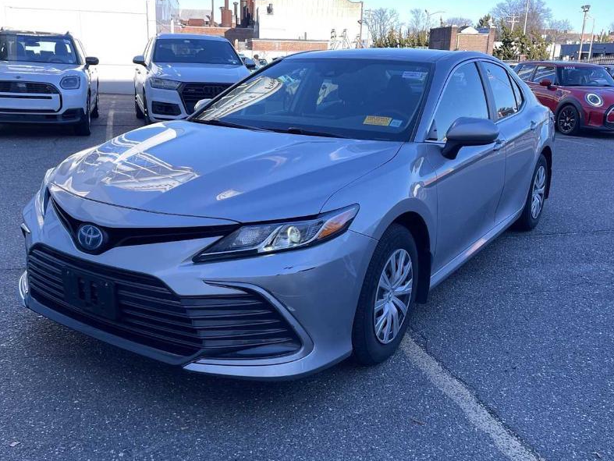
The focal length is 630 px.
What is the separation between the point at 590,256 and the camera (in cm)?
514

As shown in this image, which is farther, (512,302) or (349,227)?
(512,302)

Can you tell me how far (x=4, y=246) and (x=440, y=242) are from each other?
3.29m

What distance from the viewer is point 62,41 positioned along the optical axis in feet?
35.3

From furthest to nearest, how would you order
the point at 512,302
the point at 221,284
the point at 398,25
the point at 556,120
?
the point at 398,25, the point at 556,120, the point at 512,302, the point at 221,284

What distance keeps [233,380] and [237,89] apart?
2.58m

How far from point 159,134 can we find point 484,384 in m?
2.27

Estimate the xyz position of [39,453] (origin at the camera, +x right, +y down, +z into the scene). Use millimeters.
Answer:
(-1049, 873, 2456)

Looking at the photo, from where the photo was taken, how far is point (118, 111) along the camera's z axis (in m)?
14.5

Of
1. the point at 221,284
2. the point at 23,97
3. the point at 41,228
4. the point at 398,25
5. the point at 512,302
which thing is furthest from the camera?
the point at 398,25

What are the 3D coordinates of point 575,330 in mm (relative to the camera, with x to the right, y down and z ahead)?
(1597, 593, 3785)

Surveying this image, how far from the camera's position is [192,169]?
2962 millimetres

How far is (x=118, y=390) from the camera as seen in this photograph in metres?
2.90

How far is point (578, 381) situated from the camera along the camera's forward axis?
10.5 feet

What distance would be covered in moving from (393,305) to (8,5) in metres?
18.8

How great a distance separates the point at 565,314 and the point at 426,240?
4.13ft

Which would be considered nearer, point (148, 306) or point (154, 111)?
point (148, 306)

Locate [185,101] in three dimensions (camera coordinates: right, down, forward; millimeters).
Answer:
(-1945, -2069, 9905)

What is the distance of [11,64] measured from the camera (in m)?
9.64

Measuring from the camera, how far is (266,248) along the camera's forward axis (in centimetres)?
253

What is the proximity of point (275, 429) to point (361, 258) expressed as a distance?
818 millimetres

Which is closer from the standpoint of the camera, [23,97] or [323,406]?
[323,406]

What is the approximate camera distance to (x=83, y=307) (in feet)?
8.97
